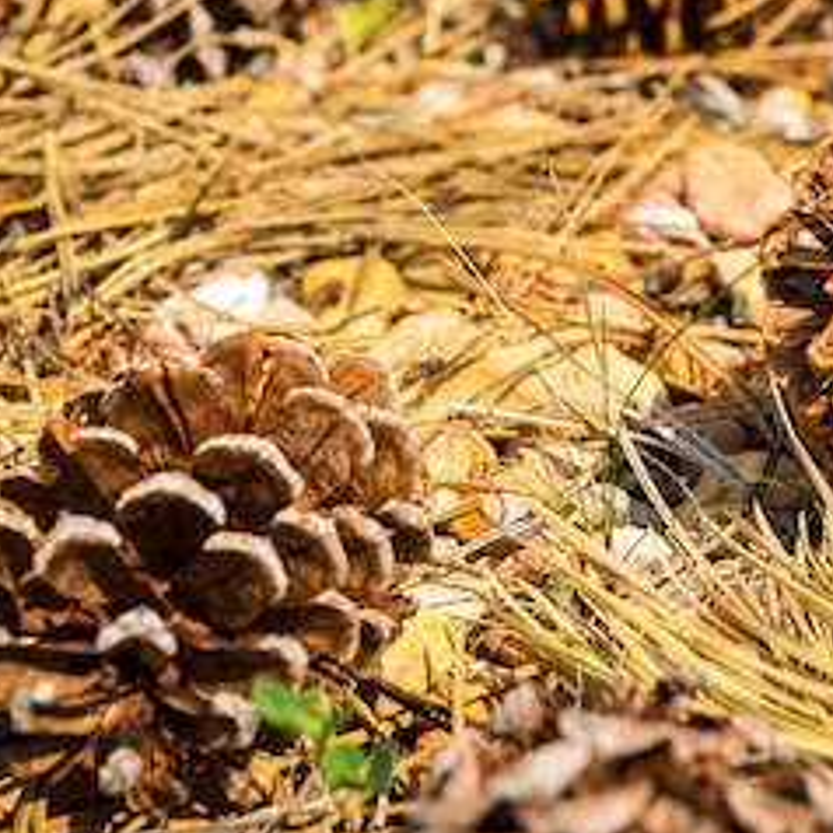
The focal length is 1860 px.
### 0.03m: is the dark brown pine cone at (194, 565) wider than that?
Yes

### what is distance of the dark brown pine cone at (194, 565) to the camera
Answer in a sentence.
Seen from the camera, the dark brown pine cone at (194, 565) lies at a depth of 0.257m.

